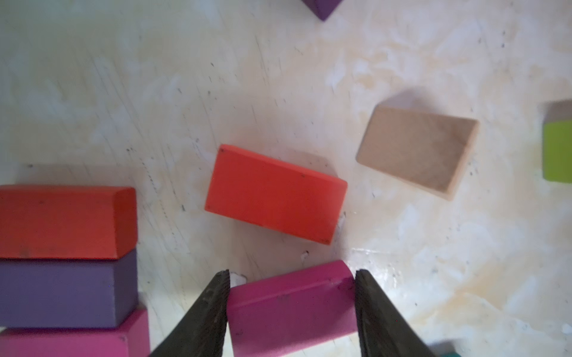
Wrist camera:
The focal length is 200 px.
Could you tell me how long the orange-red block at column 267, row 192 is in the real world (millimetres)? 59 millimeters
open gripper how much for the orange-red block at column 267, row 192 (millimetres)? 29 millimeters
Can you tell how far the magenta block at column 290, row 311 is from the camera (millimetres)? 89 millimeters
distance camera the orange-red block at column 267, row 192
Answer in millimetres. 90 millimeters
